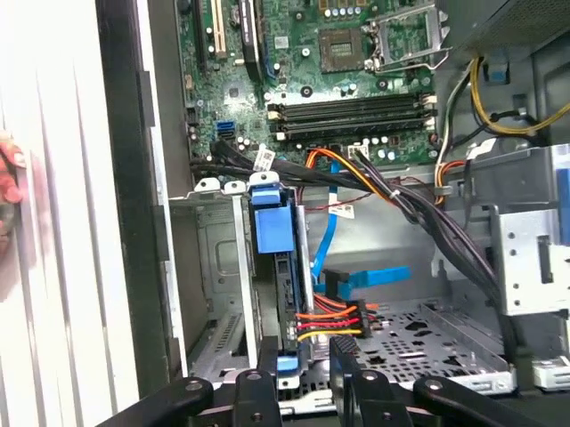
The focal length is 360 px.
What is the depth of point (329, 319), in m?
0.215
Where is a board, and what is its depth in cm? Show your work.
Pixel: (223, 92)
Opposite edges: (185, 83), (432, 83)
Size in the image = 432 - 185 = 247 px
True size: about 24.1 cm
Depth = focal length * true size / size in the image = 360 * 24.1 / 247 = 35.1 cm
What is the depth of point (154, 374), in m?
0.195
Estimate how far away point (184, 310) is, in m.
0.273
